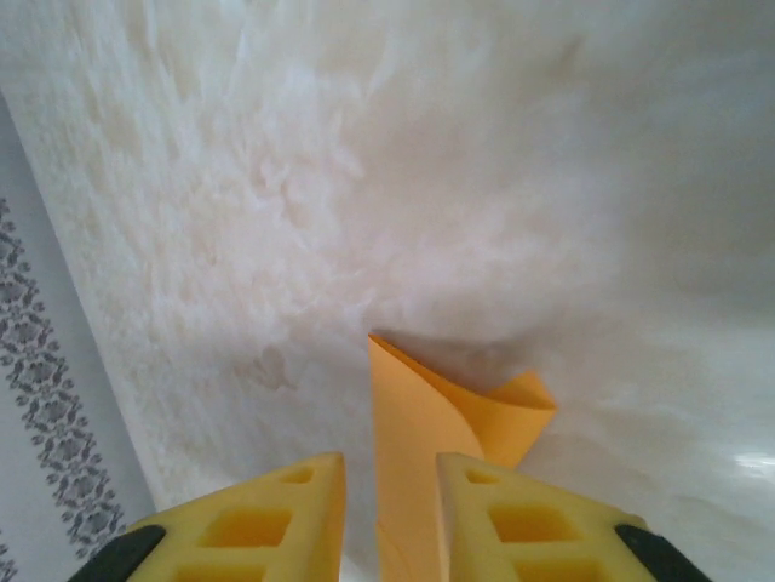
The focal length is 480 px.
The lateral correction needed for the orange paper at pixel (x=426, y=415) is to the right.
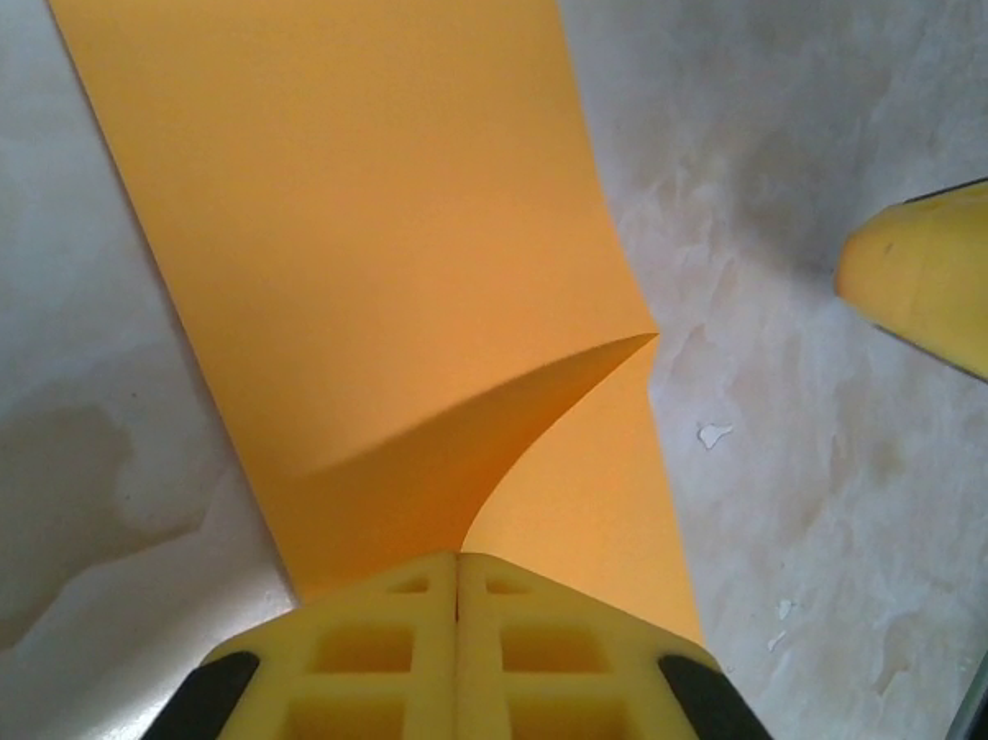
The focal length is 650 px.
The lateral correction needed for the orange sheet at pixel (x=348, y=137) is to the left.
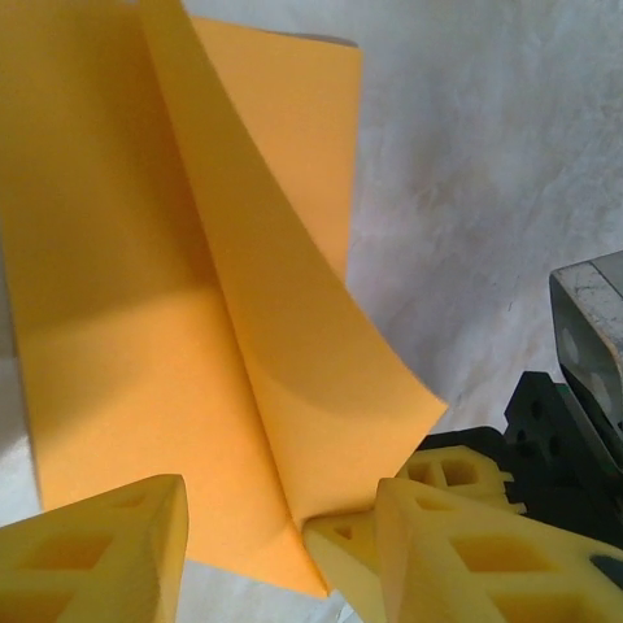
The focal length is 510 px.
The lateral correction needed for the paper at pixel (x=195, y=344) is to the left.
